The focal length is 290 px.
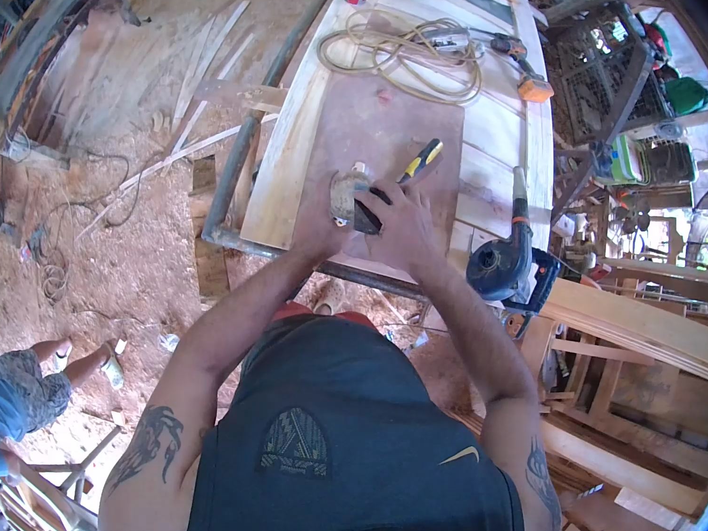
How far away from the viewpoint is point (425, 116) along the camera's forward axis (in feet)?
2.124

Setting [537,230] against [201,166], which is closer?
[537,230]

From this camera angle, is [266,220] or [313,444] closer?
[313,444]

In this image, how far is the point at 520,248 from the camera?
1.750 ft

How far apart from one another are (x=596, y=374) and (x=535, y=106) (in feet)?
4.954

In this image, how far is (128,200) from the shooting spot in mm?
1233

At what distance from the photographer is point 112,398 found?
1.166m

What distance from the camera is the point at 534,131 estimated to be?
0.724 metres

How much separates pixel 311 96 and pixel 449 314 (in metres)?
0.558

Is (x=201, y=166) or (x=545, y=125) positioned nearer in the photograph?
(x=545, y=125)

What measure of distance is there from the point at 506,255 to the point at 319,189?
1.306 ft

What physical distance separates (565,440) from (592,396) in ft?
1.041

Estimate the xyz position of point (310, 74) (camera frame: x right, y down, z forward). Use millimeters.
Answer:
(-97, -466, 591)

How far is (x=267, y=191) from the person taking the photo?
22.57 inches

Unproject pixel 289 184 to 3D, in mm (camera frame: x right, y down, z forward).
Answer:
(-133, -169, 579)

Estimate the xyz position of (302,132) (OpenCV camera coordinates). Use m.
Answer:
(-0.109, -0.294, 0.586)

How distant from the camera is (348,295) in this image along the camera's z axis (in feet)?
4.843

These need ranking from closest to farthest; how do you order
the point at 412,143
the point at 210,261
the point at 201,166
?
the point at 412,143
the point at 210,261
the point at 201,166

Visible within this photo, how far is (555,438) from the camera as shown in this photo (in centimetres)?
125.3

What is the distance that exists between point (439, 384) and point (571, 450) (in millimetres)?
1060

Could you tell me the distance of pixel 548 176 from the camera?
731 millimetres

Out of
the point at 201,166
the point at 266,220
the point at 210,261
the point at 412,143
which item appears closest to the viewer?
the point at 266,220

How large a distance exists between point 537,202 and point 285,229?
70.1 cm
